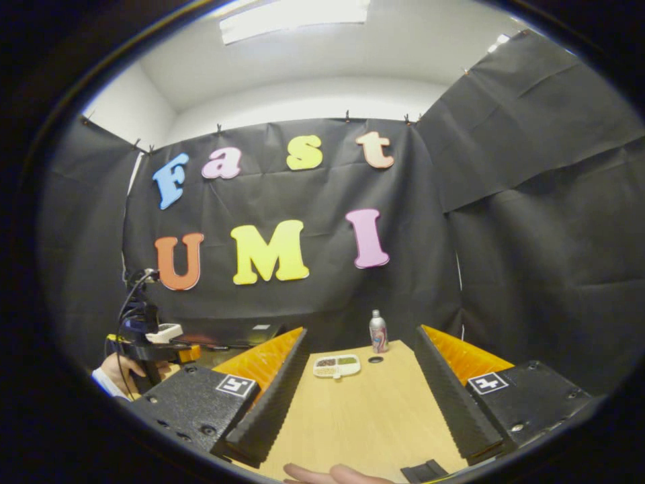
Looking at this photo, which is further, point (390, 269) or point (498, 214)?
point (390, 269)

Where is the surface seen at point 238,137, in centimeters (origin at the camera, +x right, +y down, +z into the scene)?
(-52.2, -69.1, 106.6)

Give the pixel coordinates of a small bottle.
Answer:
(379, 332)

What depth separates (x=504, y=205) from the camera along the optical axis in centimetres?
54.9

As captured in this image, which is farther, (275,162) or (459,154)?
(275,162)

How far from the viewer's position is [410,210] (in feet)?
3.32

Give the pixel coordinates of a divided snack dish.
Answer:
[336, 366]

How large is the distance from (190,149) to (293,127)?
659 mm

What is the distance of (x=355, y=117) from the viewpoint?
117.4cm

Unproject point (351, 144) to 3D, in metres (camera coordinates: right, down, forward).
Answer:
(0.143, -0.615, 1.082)

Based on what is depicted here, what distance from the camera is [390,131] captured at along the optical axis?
110.1 cm

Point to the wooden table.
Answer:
(363, 417)

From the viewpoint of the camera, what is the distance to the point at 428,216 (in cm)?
98.5

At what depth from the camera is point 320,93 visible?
1.31 m

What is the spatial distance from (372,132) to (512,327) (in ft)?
4.35

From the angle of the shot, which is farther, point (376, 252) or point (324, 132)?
point (324, 132)

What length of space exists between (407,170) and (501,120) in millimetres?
618

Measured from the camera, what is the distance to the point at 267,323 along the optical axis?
2.909 ft

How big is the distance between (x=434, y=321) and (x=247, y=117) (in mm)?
1799

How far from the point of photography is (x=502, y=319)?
56.5cm
